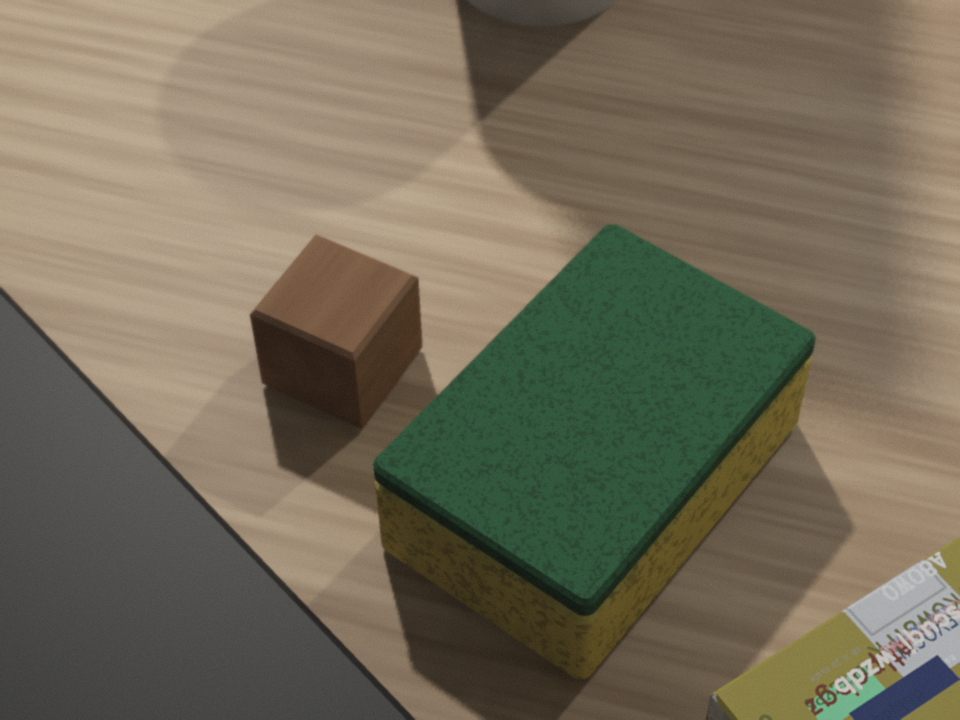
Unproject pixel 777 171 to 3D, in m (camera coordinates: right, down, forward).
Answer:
(0.077, -0.049, 0.463)

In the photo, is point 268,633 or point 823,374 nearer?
point 268,633

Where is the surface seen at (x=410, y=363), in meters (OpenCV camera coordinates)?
(-0.017, 0.001, 0.423)

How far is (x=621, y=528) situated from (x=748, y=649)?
1.75 inches

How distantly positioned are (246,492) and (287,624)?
0.04 m

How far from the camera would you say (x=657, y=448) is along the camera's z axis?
1.208ft

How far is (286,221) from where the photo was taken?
454 mm

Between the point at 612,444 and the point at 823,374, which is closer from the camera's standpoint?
the point at 612,444

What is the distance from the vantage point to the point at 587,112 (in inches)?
18.78

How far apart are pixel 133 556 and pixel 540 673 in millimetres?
90

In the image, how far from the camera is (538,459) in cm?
36.7

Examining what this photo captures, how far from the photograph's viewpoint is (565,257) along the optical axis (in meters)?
0.45

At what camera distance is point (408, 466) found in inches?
14.42

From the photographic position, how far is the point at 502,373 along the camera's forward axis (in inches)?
15.00

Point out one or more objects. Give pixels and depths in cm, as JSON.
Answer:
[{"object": "cube", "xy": [338, 330], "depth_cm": 39.6}]

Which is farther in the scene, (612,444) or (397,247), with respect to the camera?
(397,247)

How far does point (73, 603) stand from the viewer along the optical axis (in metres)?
0.37

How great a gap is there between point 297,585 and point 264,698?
0.04 m
